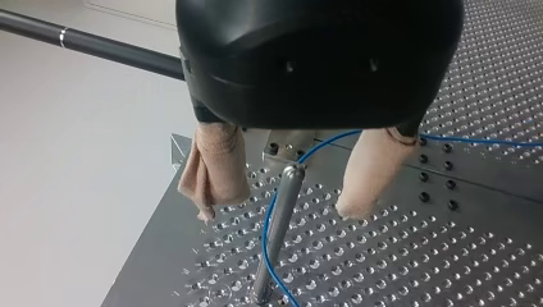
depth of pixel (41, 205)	115 cm
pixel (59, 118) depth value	139 cm
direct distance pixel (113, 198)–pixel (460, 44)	103 cm
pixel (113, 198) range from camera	120 cm
